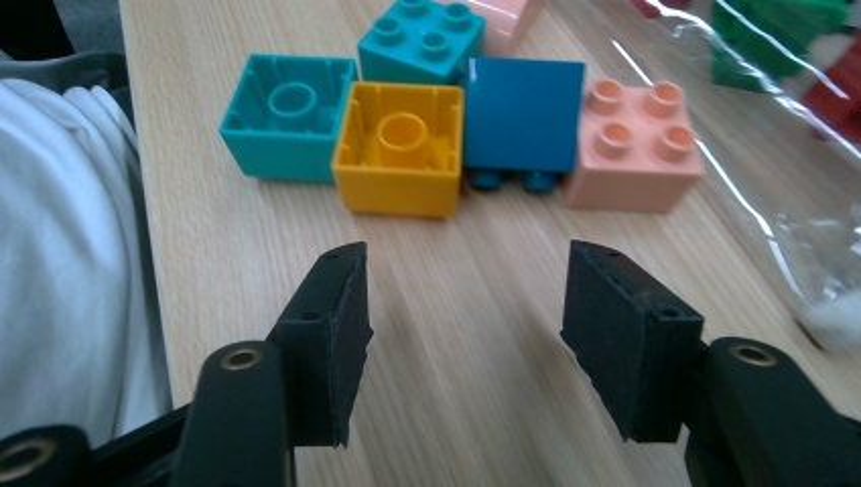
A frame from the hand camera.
Q: For a robot that picked up the pink brick at pixel 638,171, which way would it carry it to reach the blue brick at pixel 285,110, left or right in the frame?
A: Left.
Q: Does the pink brick at pixel 638,171 measure under 60 mm across?
A: Yes.
